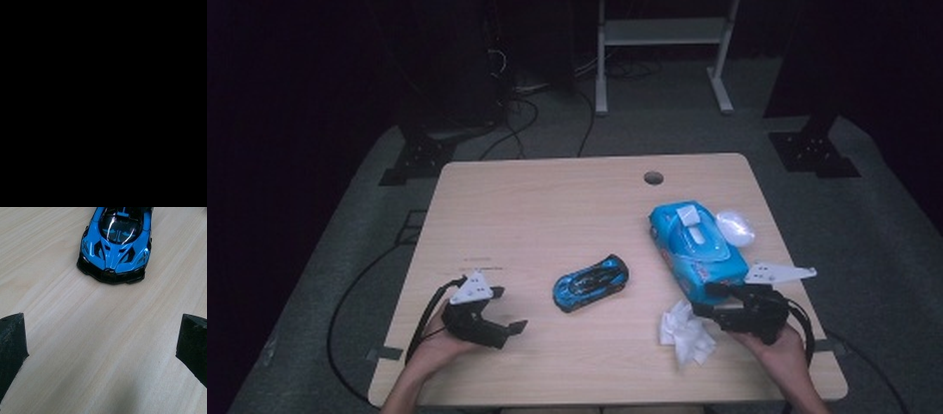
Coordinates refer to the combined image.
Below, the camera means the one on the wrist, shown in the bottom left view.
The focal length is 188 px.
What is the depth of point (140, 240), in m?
0.18
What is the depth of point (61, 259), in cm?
19.6
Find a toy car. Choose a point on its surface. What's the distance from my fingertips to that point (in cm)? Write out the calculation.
Where the fingertips would meet: at (101, 322), depth ≈ 11.4 cm
Toy car: at (115, 243), depth ≈ 17.9 cm
Ahead = object depth - fingertip depth = 17.9 - 11.4 = 6.5 cm
Right of the fingertips ≈ 2.0 cm
Down from the fingertips ≈ -7.1 cm
Straight-line distance = √(ahead² + right² + down²) = √(6.5² + 2.0² + (-7.1)²) = 9.8 cm
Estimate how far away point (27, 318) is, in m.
0.16
